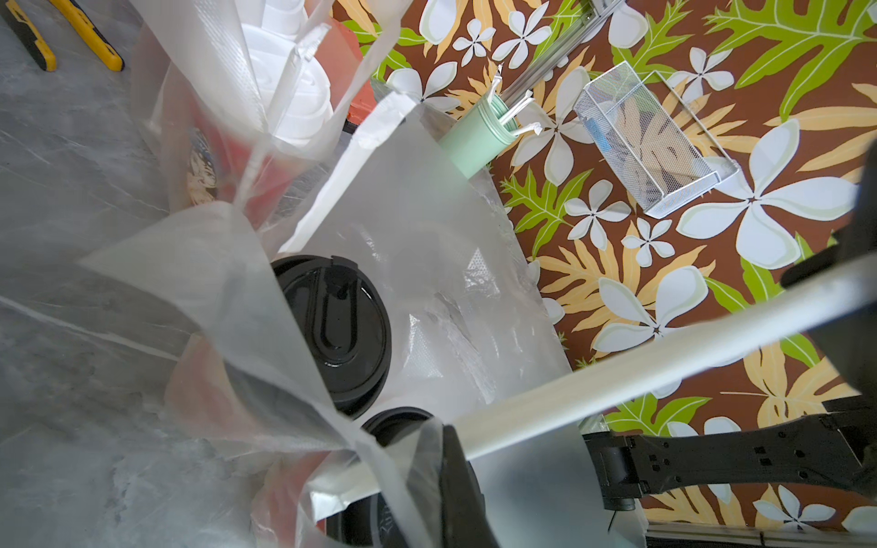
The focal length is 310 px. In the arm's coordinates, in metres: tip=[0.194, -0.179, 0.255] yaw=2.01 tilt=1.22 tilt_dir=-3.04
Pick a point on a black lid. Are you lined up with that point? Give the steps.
Black lid: at (333, 299)
Going straight down, the gripper lands at: (227, 483)
Error right in the picture ~ -0.021 m, after correcting for the viewing angle (in raw pixels, the point is right of the landing spot)
Error up in the picture ~ 0.064 m
Picture right, in the arm's axes = (cos(yaw), sin(yaw)) = (cos(2.01), sin(2.01)) = (-0.425, 0.905)
Picture up, in the arm's axes = (-sin(yaw), cos(yaw)) = (-0.905, -0.425)
Move = error right * picture right + error up * picture up = -0.021 * (-0.425, 0.905) + 0.064 * (-0.905, -0.425) = (-0.049, -0.046) m
Target = tip + move = (0.194, -0.179) + (-0.049, -0.046) = (0.145, -0.225) m
Length of the move = sqrt((-0.049)**2 + (-0.046)**2) = 0.067 m
Lined up (within 0.02 m)? 0.067 >= 0.02, so no
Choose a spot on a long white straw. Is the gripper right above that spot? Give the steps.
Long white straw: at (753, 324)
Going straight down, the gripper lands at: (227, 483)
Error right in the picture ~ 0.040 m
Error up in the picture ~ 0.021 m
Picture right, in the arm's axes = (cos(yaw), sin(yaw)) = (cos(2.01), sin(2.01)) = (-0.425, 0.905)
Picture up, in the arm's axes = (-sin(yaw), cos(yaw)) = (-0.905, -0.425)
Move = error right * picture right + error up * picture up = 0.040 * (-0.425, 0.905) + 0.021 * (-0.905, -0.425) = (-0.036, 0.027) m
Target = tip + move = (0.194, -0.179) + (-0.036, 0.027) = (0.158, -0.152) m
Length of the move = sqrt((-0.036)**2 + 0.027**2) = 0.045 m
Lined up (within 0.02 m)? 0.045 >= 0.02, so no
